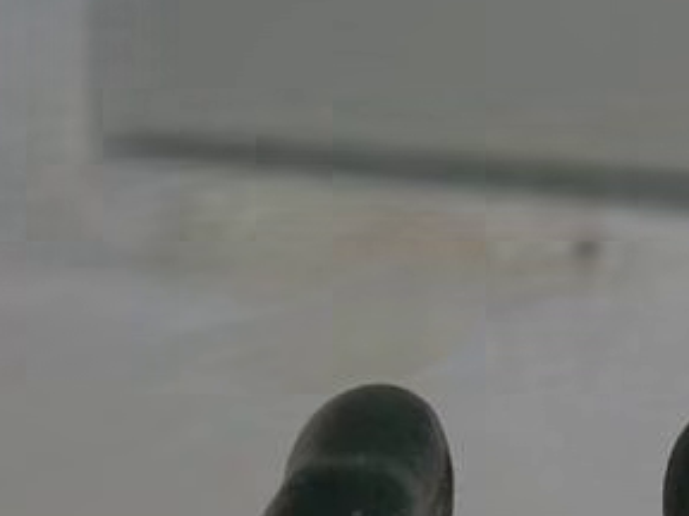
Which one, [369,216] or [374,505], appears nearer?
[374,505]

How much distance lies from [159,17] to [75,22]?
1.4cm

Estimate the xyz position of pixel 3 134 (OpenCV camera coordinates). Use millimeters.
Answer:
(-62, -22, 193)

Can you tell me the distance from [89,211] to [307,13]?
2.29 inches

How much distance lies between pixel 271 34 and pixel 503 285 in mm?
76

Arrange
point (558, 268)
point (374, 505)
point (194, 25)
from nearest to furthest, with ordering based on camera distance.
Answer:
point (374, 505)
point (194, 25)
point (558, 268)

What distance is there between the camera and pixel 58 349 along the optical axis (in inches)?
8.46

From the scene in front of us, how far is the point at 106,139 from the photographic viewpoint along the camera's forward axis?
19.6 centimetres

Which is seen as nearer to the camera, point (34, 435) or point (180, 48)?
point (180, 48)

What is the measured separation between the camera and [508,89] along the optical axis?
20.1cm

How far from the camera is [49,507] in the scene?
0.761ft

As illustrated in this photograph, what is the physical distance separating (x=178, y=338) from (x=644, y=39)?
0.387 ft

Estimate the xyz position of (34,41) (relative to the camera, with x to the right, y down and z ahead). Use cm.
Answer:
(-5.4, -3.8, 18.6)

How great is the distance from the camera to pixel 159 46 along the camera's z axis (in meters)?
0.189

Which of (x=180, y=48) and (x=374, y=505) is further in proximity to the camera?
(x=180, y=48)

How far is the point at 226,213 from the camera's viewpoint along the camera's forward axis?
20.6cm

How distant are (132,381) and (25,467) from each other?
0.033m

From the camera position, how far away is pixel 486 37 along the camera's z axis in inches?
7.70

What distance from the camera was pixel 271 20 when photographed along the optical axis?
189 mm

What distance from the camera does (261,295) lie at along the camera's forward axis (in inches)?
8.50

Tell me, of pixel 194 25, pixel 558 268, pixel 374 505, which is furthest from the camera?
pixel 558 268

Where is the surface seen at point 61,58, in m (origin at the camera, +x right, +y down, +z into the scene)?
(-0.050, -0.036, 0.188)

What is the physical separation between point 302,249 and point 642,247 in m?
0.079
